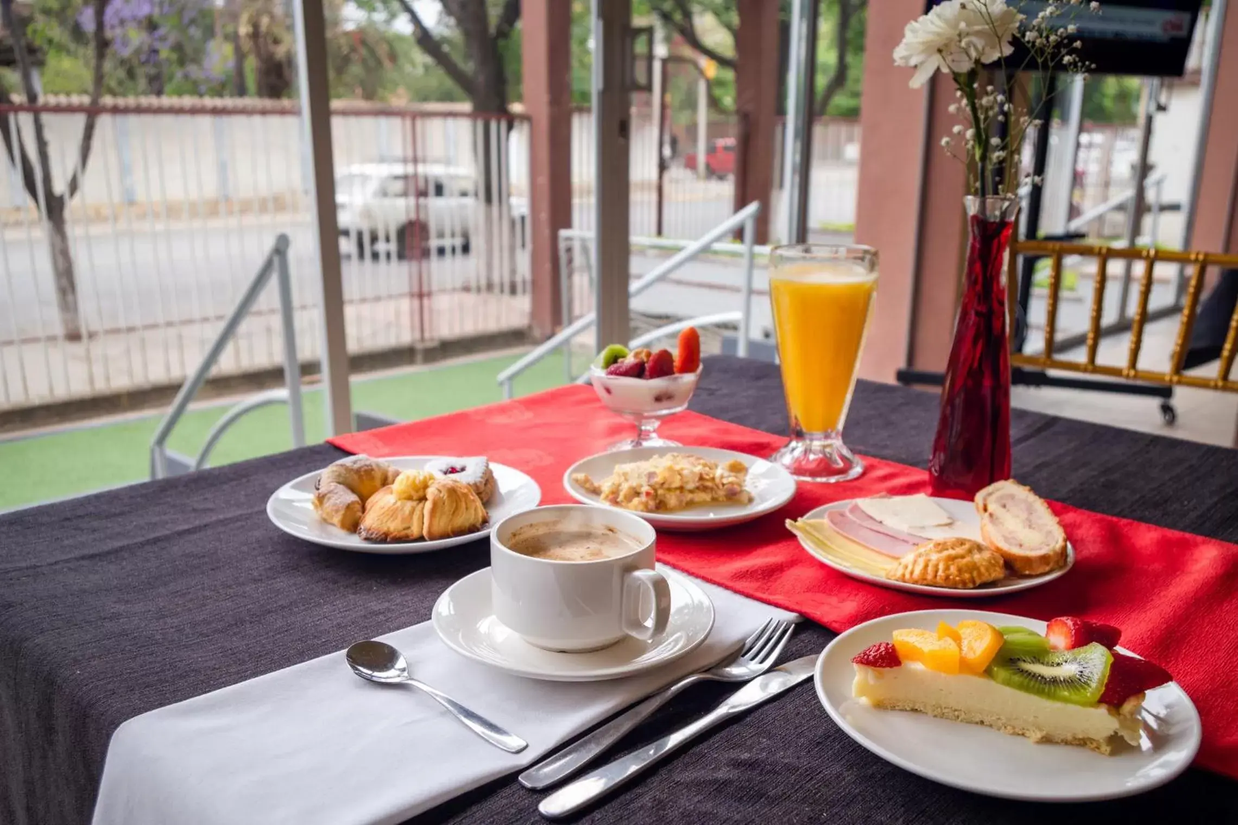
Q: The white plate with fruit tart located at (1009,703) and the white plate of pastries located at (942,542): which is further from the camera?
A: the white plate of pastries
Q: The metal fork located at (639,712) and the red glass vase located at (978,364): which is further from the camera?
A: the red glass vase
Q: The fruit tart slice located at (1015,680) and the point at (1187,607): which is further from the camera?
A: the point at (1187,607)
